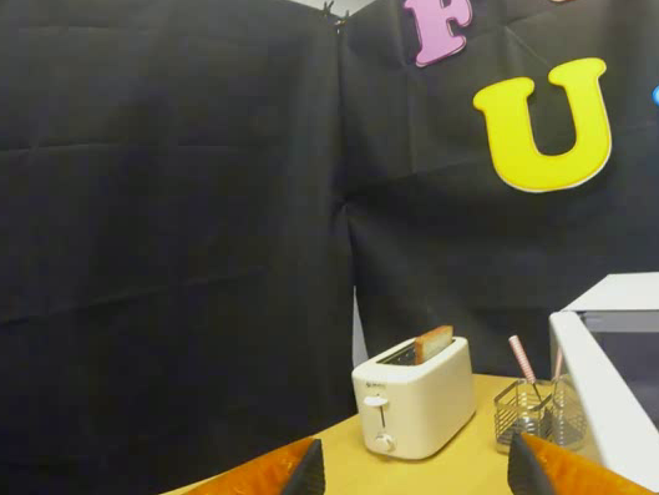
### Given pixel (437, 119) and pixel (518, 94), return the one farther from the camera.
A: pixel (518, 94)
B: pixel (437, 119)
B: pixel (437, 119)

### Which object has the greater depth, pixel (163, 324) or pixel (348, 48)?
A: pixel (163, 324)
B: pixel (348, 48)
B: pixel (348, 48)

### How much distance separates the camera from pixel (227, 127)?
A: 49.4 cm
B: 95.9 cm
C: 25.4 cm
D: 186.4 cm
B: 95.9 cm

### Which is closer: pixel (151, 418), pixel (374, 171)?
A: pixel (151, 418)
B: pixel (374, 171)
A: pixel (151, 418)

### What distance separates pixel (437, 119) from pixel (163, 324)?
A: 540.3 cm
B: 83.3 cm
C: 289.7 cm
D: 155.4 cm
B: 83.3 cm

